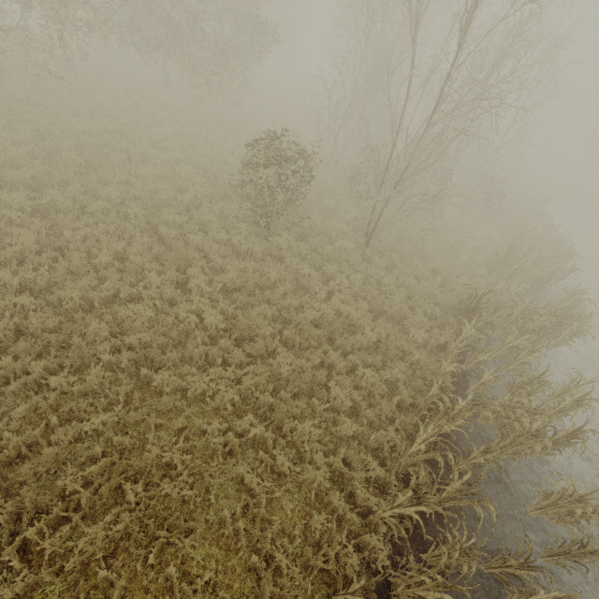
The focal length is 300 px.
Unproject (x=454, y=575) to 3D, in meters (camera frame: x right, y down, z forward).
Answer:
(2.68, 4.77, 5.19)

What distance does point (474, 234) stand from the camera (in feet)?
54.3

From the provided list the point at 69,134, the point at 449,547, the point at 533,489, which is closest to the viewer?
the point at 449,547

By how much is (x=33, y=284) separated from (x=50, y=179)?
13.0 feet

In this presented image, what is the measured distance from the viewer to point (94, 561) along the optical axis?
401 centimetres

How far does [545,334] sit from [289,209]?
10392 mm

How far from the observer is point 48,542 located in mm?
3771

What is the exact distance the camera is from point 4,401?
196 inches

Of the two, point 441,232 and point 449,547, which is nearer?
point 449,547

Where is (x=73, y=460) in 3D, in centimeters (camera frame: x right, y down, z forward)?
(-354, 253, 470)

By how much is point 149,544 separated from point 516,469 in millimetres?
7880

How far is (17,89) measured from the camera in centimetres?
1241

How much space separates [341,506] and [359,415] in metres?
2.05

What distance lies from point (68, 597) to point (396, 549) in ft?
15.8

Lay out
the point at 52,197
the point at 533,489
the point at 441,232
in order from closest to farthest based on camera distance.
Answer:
the point at 533,489, the point at 52,197, the point at 441,232

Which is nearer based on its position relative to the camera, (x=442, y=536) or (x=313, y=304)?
(x=442, y=536)

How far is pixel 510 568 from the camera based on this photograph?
4.97 meters

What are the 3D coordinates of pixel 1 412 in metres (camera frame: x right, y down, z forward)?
(-4.82, 1.82, 4.84)

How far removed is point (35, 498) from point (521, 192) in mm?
33501

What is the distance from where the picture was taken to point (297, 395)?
22.0 ft

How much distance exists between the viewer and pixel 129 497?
14.4 ft

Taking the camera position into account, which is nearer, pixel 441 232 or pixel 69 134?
pixel 69 134

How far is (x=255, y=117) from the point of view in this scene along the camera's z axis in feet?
66.5
